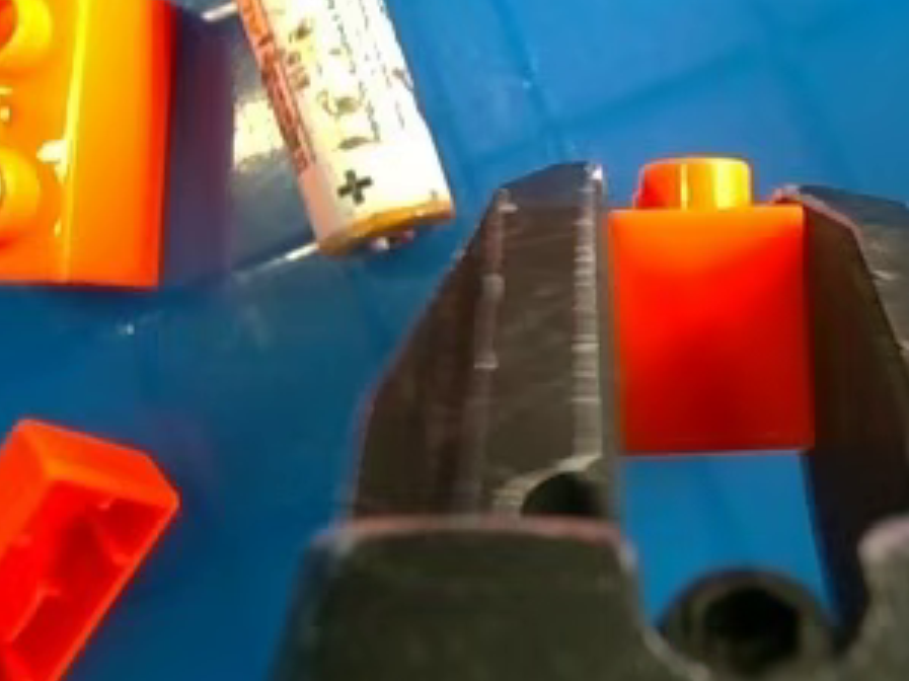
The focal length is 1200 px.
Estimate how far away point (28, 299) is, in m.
0.125
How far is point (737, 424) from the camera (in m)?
0.094
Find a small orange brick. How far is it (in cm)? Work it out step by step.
Location: (706, 329)
Endpoints: (701, 158), (717, 452)
Size in the image = sqrt((717 - 701)**2 + (452 - 158)**2) = 294 px
Physical size ~ 2.5 cm
Distance from the camera = focal length * physical size / size in the image = 1200 * 2.5 / 294 = 10.2 cm
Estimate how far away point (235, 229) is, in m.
0.125
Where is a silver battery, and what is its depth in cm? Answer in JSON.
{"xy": [320, 13], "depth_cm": 11.4}
